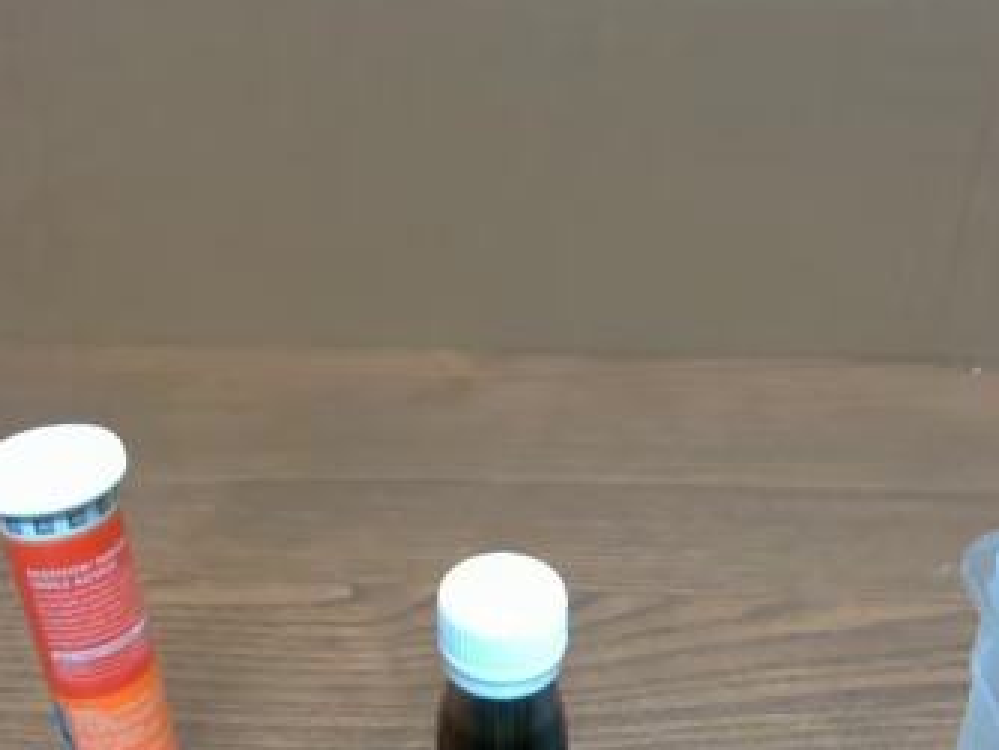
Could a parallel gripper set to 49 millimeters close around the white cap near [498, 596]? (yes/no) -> yes
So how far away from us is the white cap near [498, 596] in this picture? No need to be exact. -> Approximately 21 centimeters.
